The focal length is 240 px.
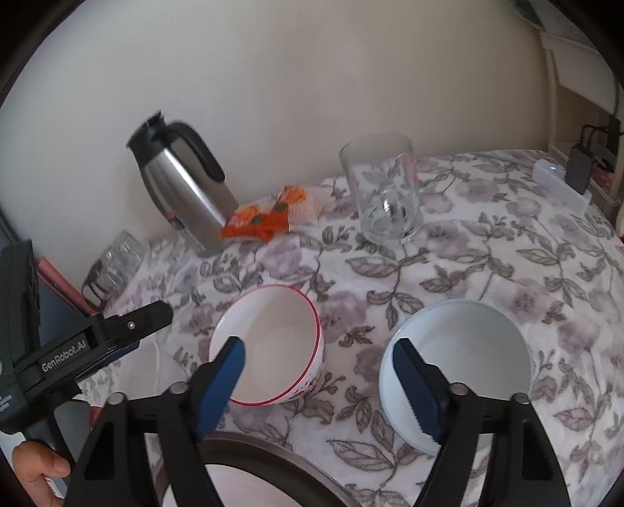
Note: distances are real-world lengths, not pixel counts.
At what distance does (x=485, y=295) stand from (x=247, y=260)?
0.324 meters

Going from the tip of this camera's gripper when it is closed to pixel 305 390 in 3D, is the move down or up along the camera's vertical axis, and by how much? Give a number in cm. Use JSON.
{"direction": "down", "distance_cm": 6.0}

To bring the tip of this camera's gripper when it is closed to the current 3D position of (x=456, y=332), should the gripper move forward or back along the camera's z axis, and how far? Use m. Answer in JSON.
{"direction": "forward", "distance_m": 0.033}

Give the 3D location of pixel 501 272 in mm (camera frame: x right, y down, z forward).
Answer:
(198, -2, 200)

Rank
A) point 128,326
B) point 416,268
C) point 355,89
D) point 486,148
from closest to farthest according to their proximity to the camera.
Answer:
point 128,326 → point 416,268 → point 355,89 → point 486,148

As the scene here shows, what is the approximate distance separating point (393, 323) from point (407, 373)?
0.138 m

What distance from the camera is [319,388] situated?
0.209 meters

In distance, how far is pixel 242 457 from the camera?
0.454 ft

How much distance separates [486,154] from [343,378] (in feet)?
1.464

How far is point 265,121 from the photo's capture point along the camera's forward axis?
36.7 centimetres

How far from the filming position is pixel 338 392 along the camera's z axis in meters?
0.201

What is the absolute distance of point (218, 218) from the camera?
0.378 meters

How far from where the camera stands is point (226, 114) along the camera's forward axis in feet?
1.154

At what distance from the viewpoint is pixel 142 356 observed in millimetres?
263

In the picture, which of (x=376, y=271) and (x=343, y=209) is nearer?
(x=376, y=271)

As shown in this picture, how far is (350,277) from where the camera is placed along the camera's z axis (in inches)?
10.69

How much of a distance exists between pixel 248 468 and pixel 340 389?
10.9 centimetres

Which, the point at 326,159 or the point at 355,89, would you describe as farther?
the point at 326,159

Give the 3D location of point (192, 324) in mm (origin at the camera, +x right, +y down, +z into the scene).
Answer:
(-187, 74, 323)

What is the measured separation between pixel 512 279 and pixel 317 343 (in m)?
0.211

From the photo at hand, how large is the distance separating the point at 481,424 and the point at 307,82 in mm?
458

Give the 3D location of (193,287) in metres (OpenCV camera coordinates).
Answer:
(-0.215, 0.021, 0.380)

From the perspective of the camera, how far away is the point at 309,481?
11.5 cm

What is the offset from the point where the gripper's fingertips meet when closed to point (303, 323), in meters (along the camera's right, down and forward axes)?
(-0.015, 0.016, 0.128)

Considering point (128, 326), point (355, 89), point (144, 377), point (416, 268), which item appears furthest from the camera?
point (355, 89)

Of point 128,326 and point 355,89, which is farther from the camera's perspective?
point 355,89

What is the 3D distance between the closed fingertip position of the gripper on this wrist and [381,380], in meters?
0.057
